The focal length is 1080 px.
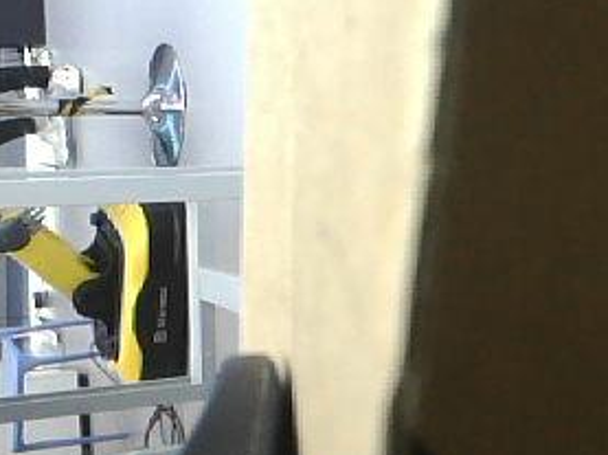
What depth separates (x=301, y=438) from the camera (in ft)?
0.340

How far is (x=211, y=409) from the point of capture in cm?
10.3

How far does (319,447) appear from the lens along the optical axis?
100mm

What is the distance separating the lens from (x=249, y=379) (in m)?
0.110
